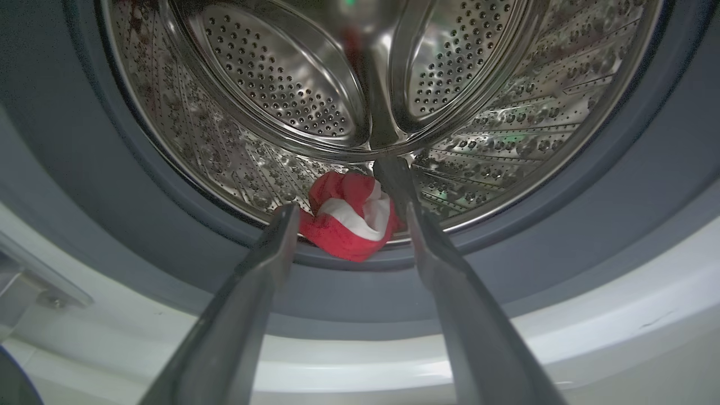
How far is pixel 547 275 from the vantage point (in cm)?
20.5

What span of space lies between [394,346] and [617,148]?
252 millimetres

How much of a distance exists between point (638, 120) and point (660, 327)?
0.555 ft

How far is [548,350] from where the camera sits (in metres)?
0.253

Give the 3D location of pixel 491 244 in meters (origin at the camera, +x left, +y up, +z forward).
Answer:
(-0.122, -0.045, 0.252)

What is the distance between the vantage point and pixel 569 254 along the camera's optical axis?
0.202 metres

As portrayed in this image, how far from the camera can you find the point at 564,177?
0.780 ft

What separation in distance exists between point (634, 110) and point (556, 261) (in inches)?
4.65

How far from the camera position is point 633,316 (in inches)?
8.63

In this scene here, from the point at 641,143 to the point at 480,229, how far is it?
132mm

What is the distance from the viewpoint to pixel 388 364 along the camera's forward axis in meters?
0.282

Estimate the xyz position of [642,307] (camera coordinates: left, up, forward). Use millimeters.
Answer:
(-232, -91, 214)

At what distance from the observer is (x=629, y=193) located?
0.178 metres

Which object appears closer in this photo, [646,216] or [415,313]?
[646,216]

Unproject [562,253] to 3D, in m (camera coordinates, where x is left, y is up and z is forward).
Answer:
(-0.155, -0.044, 0.207)

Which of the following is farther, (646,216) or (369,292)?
(369,292)

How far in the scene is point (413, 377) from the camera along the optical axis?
11.05 inches

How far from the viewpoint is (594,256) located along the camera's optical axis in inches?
7.34

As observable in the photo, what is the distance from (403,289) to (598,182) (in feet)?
0.568

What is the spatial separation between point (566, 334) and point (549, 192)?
0.132 meters
